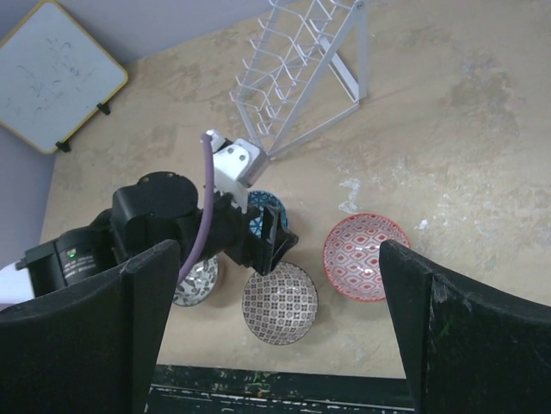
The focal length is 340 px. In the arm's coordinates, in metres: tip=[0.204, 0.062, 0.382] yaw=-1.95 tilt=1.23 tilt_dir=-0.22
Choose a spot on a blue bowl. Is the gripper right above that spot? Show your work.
Blue bowl: pixel (259, 197)
Going straight down, the gripper lands at: (383, 295)
Gap right in the image ≈ -0.175 m
Gap up in the image ≈ 0.154 m
Image right, in the arm's axes = (cos(yaw), sin(yaw)) = (cos(-1.95), sin(-1.95)) = (-0.370, -0.929)
Image up, in the arm's axes = (-sin(yaw), cos(yaw)) = (0.929, -0.370)
Move = gap right × image right + gap up × image up = -0.175 × (-0.370, -0.929) + 0.154 × (0.929, -0.370) = (0.208, 0.106) m
New position = tip + move = (0.204, 0.062) + (0.208, 0.106) = (0.412, 0.168) m
Distance to move = √(0.208² + 0.106²) = 0.233 m
Lined up (within 0.02 m)? 0.233 ≥ 0.02, so no
